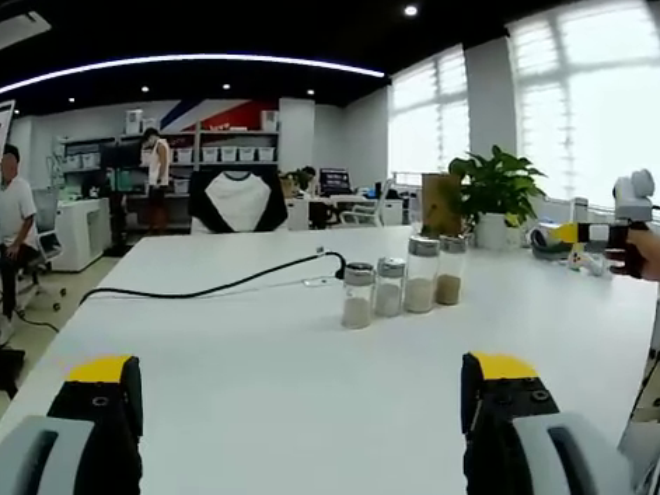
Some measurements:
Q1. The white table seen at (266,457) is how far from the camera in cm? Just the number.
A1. 19.0

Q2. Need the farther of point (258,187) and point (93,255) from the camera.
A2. point (93,255)

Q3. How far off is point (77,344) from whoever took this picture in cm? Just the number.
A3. 27.4

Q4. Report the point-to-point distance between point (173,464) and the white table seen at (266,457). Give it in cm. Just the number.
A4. 7.7

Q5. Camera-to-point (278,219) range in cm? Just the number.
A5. 136.4

